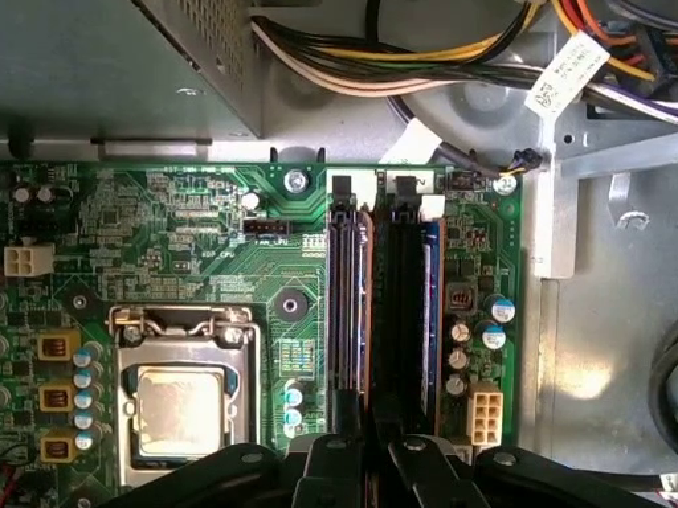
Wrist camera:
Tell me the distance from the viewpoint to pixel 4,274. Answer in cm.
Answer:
About 16.8 cm
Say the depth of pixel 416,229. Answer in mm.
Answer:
About 161 mm
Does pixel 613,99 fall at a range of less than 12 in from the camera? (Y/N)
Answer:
Y
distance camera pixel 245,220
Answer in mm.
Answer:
About 178 mm
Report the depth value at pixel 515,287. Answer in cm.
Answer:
About 18.7 cm
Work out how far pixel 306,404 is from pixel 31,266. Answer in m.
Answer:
About 0.105 m
